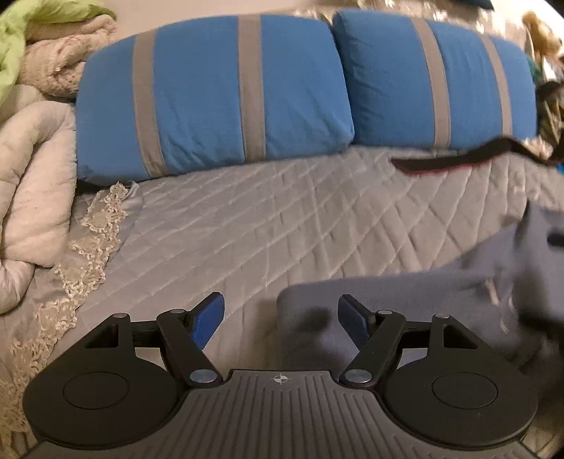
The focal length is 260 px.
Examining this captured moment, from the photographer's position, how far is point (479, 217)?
30.5 centimetres

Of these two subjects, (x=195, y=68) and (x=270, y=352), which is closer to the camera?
(x=270, y=352)

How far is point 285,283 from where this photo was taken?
0.26 meters

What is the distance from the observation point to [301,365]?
0.14 m

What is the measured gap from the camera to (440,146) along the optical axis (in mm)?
469

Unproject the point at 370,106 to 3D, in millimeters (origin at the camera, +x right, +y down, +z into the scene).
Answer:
(179, -259, 451)

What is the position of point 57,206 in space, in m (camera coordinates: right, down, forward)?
(-0.397, -0.056, 0.341)

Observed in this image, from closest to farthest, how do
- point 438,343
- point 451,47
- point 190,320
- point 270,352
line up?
point 438,343 < point 190,320 < point 270,352 < point 451,47

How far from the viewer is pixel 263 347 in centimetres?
20.4

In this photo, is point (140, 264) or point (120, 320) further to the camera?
point (140, 264)

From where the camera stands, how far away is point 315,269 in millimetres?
268

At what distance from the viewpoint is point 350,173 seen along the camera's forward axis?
413mm

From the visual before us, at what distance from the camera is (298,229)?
0.33 meters

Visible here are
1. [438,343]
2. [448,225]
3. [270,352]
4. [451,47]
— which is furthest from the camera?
[451,47]

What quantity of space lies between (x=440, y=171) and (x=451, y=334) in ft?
1.45

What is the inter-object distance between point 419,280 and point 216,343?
0.575 feet

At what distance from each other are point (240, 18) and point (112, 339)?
56.2 centimetres

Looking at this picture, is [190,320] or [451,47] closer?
[190,320]

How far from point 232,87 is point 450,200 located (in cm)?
41.8

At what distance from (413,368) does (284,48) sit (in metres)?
0.52

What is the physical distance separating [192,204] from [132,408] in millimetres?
399

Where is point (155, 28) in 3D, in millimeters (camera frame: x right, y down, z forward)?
(-265, -445, 374)

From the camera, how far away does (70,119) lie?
1.216 feet
